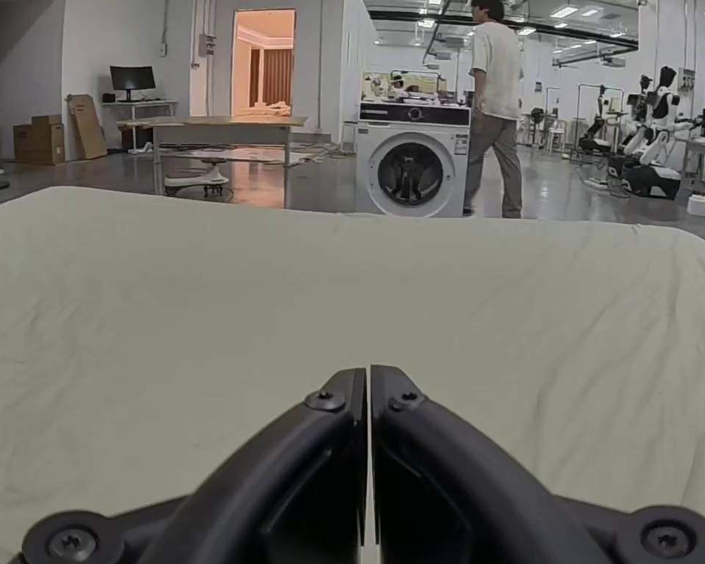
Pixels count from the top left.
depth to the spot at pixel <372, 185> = 7 feet
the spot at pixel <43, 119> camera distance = 14 feet
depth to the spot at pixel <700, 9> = 14 feet
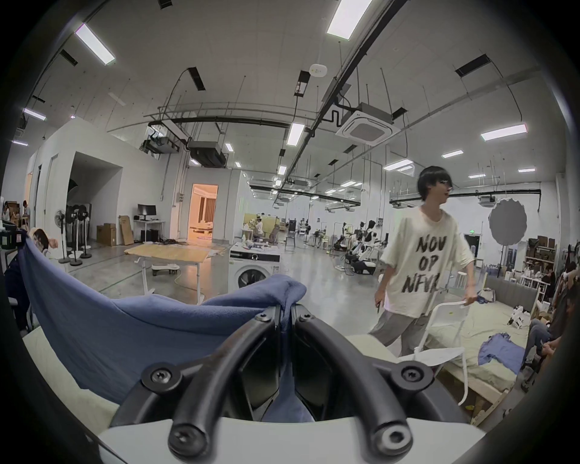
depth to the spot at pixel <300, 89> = 13 feet
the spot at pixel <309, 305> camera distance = 8 feet
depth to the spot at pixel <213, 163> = 19 feet
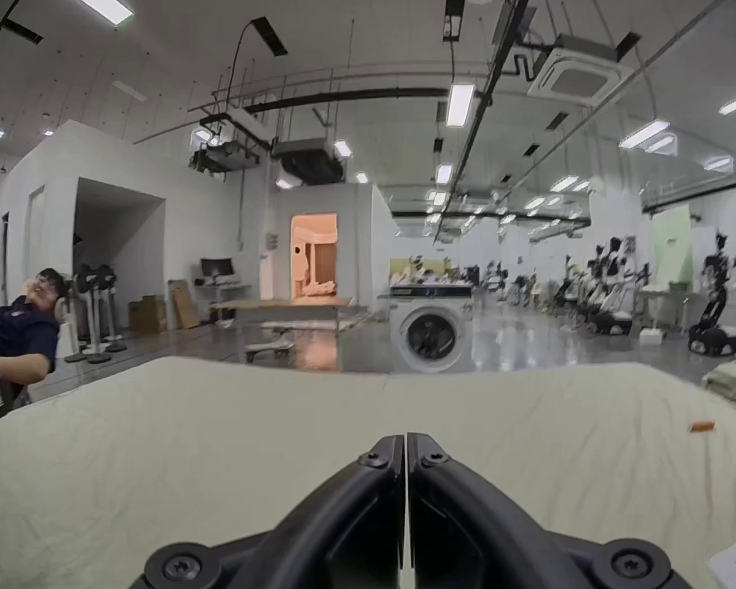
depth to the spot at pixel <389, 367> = 10 feet
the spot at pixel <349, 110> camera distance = 25 feet
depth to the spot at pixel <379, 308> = 24 feet
